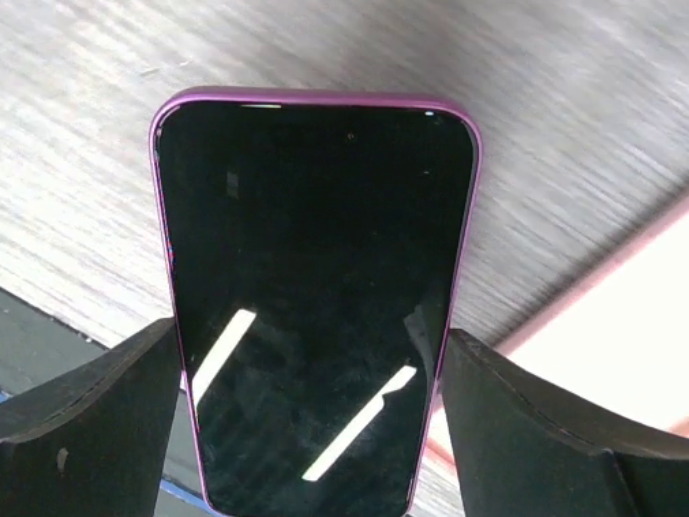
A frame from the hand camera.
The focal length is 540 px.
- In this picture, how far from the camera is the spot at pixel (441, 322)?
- approx. 13.7 centimeters
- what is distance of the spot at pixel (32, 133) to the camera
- approx. 18.1 centimeters
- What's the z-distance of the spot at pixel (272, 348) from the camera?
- approx. 14.0 centimeters
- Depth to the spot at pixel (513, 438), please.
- approx. 9.2 centimeters
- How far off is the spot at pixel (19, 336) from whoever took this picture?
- approx. 22.6 centimeters
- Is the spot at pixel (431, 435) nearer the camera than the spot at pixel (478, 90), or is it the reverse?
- the spot at pixel (478, 90)
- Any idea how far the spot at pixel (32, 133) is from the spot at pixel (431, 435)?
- approx. 19.2 centimeters
